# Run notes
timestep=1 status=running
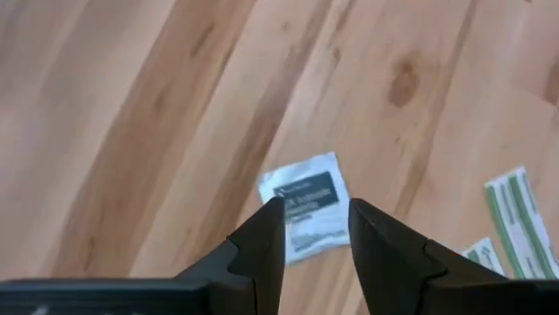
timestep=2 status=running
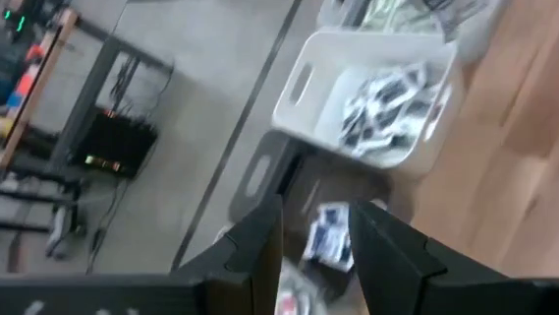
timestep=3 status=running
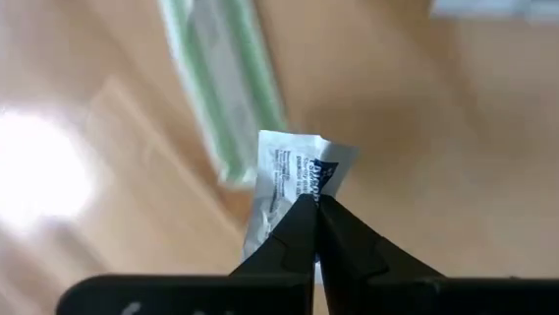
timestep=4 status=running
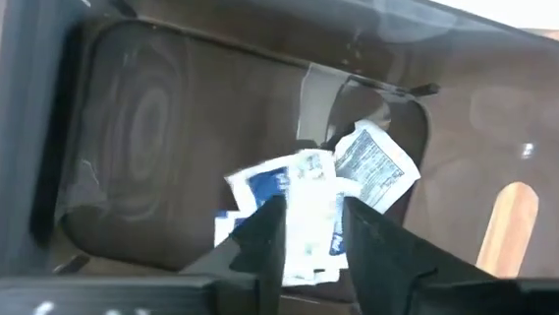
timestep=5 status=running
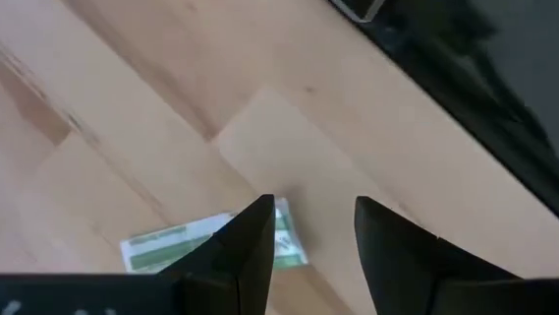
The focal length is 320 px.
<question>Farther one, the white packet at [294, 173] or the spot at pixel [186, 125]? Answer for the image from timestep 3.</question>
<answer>The farther one is the spot at pixel [186, 125].</answer>
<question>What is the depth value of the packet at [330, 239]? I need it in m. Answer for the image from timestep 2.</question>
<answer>0.381 m or so.</answer>
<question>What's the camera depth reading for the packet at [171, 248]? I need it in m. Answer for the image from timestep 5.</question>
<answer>That's 0.165 m.</answer>
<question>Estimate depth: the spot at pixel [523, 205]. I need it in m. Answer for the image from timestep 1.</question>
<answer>That's 0.214 m.</answer>
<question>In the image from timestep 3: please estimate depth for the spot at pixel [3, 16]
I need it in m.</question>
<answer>The depth is 0.141 m.</answer>
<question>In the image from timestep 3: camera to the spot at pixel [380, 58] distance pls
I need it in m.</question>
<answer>Around 0.108 m.</answer>
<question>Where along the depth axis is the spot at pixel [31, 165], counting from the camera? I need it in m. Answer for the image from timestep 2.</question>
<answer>Close to 2.544 m.</answer>
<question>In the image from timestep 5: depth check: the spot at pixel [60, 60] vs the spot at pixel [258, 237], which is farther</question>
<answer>Farther: the spot at pixel [60, 60]</answer>
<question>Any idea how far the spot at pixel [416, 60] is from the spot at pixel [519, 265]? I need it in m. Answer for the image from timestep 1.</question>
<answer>Best guess: 0.158 m.</answer>
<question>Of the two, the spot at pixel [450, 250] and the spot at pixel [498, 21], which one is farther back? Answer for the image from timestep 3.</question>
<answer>The spot at pixel [450, 250], I'd say.</answer>
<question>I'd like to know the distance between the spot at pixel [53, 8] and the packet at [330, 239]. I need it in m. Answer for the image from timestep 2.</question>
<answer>They're about 3.277 m apart.</answer>
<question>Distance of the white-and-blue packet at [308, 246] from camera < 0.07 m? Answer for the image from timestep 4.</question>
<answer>no</answer>
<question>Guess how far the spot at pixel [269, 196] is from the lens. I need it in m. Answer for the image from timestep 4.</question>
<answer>It's about 0.147 m away.</answer>
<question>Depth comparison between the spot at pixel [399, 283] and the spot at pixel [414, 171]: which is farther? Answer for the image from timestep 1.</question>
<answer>The spot at pixel [414, 171] is the more distant one.</answer>
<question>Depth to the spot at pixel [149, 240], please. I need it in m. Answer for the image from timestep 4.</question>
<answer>The depth is 0.162 m.</answer>
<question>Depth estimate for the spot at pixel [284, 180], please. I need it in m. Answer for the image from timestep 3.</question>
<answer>I'd estimate 0.108 m.</answer>
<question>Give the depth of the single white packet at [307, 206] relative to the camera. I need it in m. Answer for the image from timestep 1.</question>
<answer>It's about 0.194 m away.</answer>
